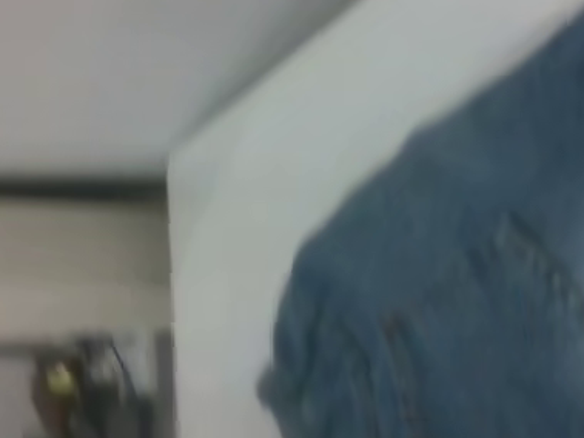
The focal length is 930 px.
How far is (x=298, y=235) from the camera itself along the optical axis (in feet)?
1.848

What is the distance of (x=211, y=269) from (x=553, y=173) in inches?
18.72

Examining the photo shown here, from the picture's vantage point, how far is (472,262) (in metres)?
0.326

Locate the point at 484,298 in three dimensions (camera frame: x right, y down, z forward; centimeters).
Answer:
(6.6, 2.7, 32.0)

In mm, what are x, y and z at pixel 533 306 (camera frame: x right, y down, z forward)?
(77, 28, 297)

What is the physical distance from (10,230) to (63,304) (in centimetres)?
9.0

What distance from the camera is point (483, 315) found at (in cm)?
32.0

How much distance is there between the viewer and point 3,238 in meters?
0.936

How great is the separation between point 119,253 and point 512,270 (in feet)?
2.305

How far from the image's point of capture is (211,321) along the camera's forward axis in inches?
29.50

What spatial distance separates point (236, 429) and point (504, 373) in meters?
0.407

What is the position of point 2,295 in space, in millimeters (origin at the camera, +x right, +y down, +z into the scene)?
(-284, 75, 929)

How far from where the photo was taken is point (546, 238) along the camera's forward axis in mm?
297

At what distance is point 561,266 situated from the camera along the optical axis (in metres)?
0.291

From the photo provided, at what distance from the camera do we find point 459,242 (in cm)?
33.3

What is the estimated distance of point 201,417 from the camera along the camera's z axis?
0.787 metres
